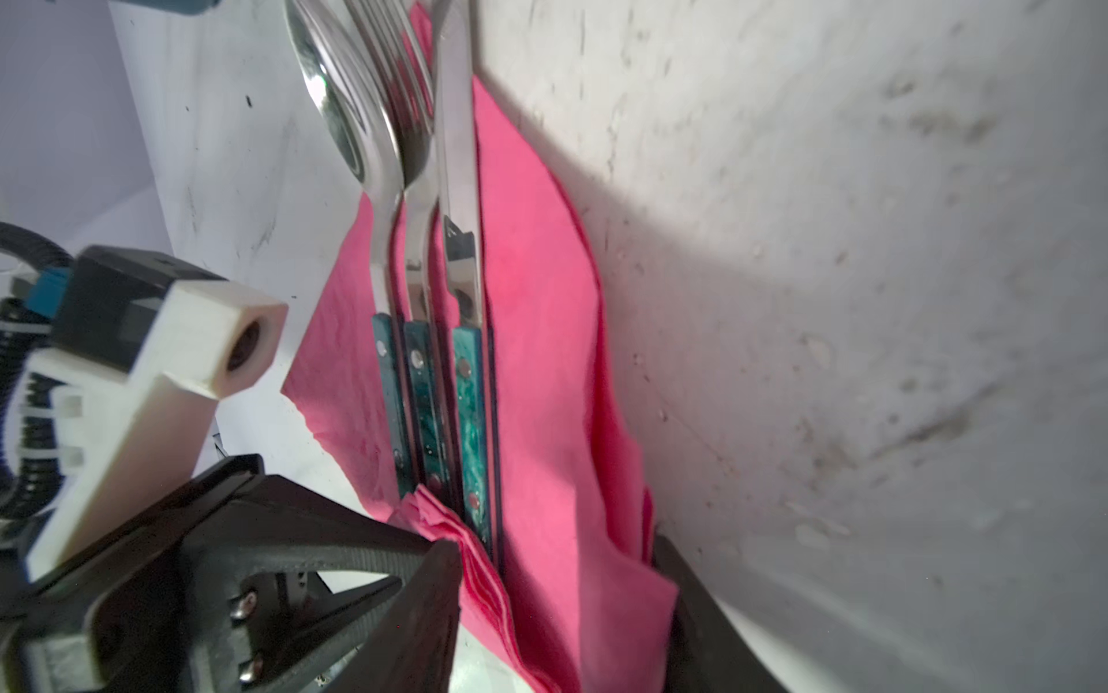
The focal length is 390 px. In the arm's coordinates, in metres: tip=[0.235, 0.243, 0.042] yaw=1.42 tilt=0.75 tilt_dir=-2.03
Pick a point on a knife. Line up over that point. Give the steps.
Knife: pixel (459, 151)
Where the gripper would land: (587, 516)
Error right in the picture ≈ -0.046 m
Error up in the picture ≈ 0.092 m
Picture right, in the arm's axes = (cos(yaw), sin(yaw)) = (cos(1.42), sin(1.42)) = (0.150, 0.989)
Picture up, in the arm's axes = (-sin(yaw), cos(yaw)) = (-0.989, 0.150)
Move = error right × picture right + error up × picture up = -0.046 × (0.150, 0.989) + 0.092 × (-0.989, 0.150) = (-0.098, -0.032) m
Target = tip + move = (0.235, 0.243) + (-0.098, -0.032) = (0.137, 0.211) m
Distance to move = √((-0.098)² + (-0.032)²) = 0.103 m
Lined up to begin with (within 0.02 m)? 0.103 ≥ 0.02, so no
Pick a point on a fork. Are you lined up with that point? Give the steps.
Fork: pixel (413, 73)
Where the gripper would land: (587, 516)
Error right in the picture ≈ -0.065 m
Error up in the picture ≈ 0.114 m
Picture right, in the arm's axes = (cos(yaw), sin(yaw)) = (cos(1.42), sin(1.42)) = (0.150, 0.989)
Picture up, in the arm's axes = (-sin(yaw), cos(yaw)) = (-0.989, 0.150)
Move = error right × picture right + error up × picture up = -0.065 × (0.150, 0.989) + 0.114 × (-0.989, 0.150) = (-0.122, -0.047) m
Target = tip + move = (0.235, 0.243) + (-0.122, -0.047) = (0.113, 0.196) m
Distance to move = √((-0.122)² + (-0.047)²) = 0.131 m
Lined up (within 0.02 m)? 0.131 ≥ 0.02, so no
